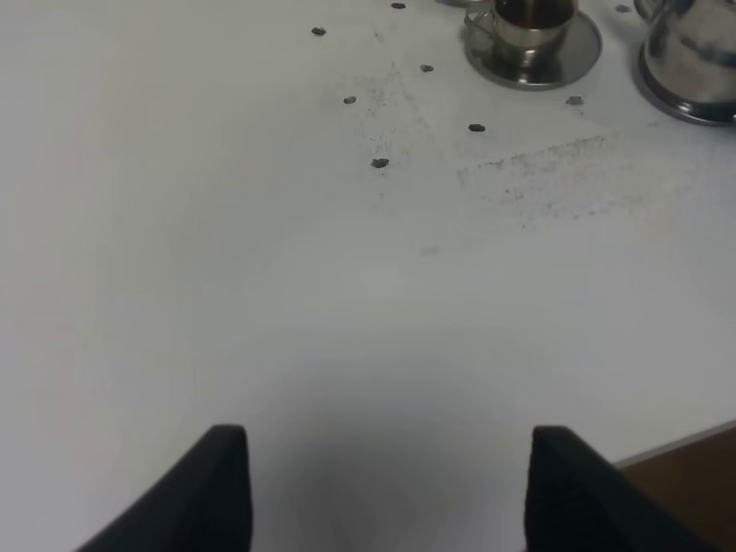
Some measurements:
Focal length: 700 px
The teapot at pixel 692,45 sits 43.9 cm from the camera.
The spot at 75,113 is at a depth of 48.7 cm.
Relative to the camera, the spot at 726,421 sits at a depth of 34.0 cm.
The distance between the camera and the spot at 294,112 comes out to 47.4 cm.
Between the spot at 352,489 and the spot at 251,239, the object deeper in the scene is the spot at 251,239.
